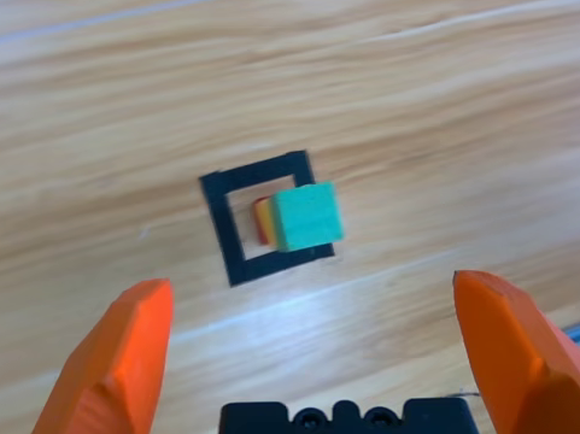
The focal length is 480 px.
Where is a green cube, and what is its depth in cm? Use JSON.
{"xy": [305, 212], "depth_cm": 32.1}
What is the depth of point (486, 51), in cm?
46.7
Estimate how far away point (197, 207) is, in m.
0.423
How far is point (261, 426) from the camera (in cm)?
7.4
